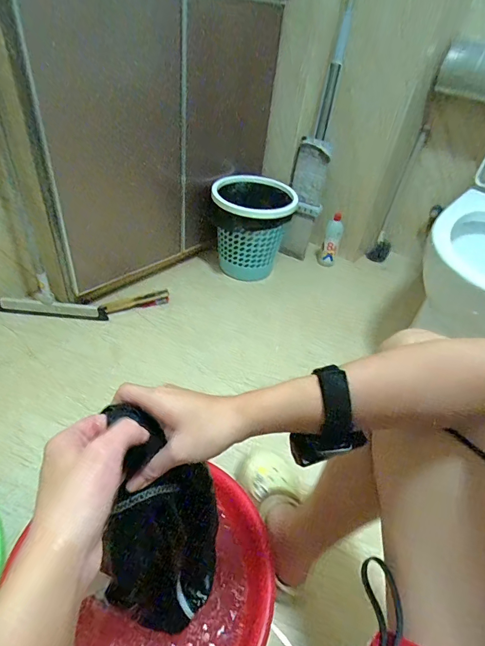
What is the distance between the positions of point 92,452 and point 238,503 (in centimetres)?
45.4

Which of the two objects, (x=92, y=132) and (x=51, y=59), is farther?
(x=92, y=132)

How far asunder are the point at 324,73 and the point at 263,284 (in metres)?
0.648

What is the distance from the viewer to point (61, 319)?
1.047m

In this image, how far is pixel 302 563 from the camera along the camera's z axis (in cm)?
60.5

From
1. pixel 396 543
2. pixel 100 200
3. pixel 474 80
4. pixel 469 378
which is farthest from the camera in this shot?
pixel 100 200

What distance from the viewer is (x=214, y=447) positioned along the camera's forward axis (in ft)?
1.019

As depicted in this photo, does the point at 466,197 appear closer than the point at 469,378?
No

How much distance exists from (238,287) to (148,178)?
430mm

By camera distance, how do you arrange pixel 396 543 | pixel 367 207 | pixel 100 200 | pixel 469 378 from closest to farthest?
pixel 469 378 < pixel 396 543 < pixel 100 200 < pixel 367 207

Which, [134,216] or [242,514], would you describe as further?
[134,216]

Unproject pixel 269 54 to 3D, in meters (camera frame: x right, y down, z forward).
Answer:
(0.079, -0.788, 1.100)

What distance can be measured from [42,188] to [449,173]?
1211mm

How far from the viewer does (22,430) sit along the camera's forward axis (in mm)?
803

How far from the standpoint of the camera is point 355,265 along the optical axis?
1.401 metres

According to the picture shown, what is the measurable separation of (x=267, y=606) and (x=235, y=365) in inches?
21.89

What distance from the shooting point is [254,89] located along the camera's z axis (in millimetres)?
1179

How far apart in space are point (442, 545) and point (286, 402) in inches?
8.36

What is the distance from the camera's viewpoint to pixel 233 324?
1141 mm

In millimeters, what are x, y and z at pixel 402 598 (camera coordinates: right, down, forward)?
(151, 260, 354)

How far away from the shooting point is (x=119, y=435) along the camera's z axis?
25.5 cm

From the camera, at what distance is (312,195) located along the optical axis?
4.103 feet

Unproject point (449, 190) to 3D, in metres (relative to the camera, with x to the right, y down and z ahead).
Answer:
(0.720, -0.461, 1.308)
